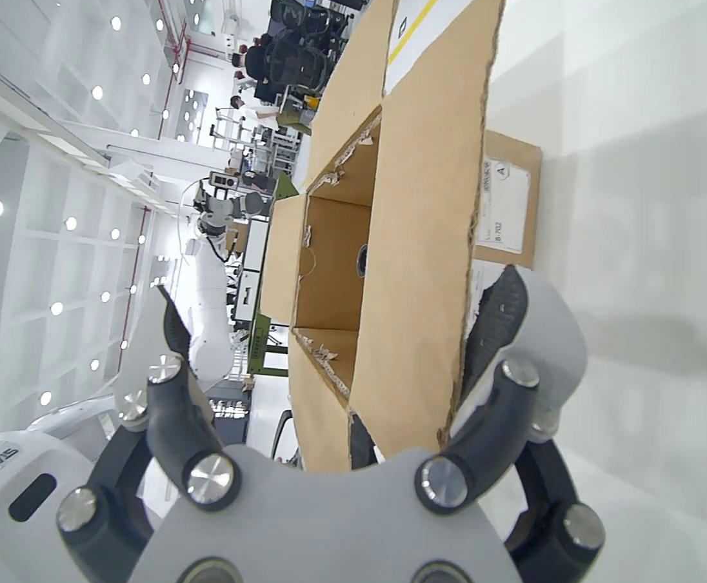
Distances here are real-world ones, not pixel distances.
A straight line from point x=434, y=204 to point x=37, y=319 would be 21.8 feet long.
The estimated depth of point x=336, y=209 from the camera is 1.7 feet.
Looking through the camera, point x=37, y=319 is about 14.4 feet away.
Relative to the camera, point x=154, y=148 is deeper than point x=22, y=38 by 7.8 feet.
In terms of distance to the camera, between point x=198, y=49 and point x=90, y=209 the larger belongs to point x=198, y=49.
